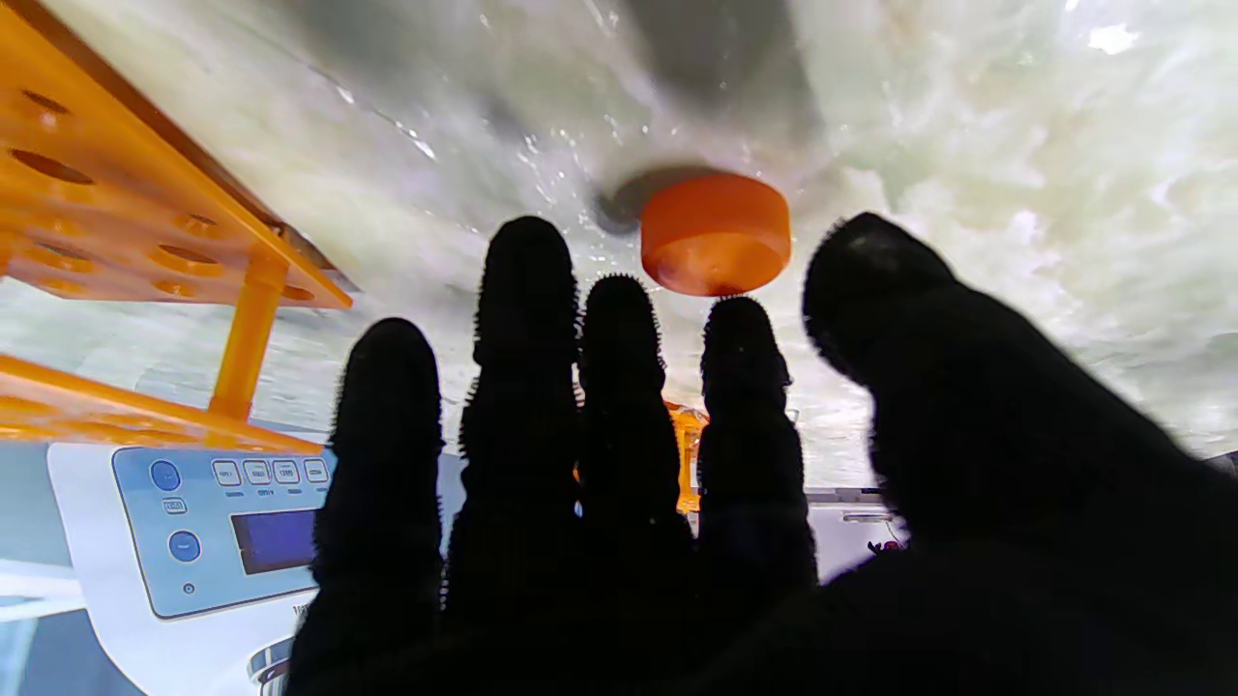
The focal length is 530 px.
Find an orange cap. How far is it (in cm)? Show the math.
Pixel: (717, 234)
Edge pixels: (641, 237), (790, 232)
Size in the image = √((790 − 641)² + (237 − 232)²) = 149 px
Actual size ≈ 3.2 cm
Distance from the camera = focal length × actual size / size in the image = 530 × 3.2 / 149 = 11.4 cm
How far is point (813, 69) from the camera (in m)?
0.084
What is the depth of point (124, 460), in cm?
47.4
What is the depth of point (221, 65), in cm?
8.8
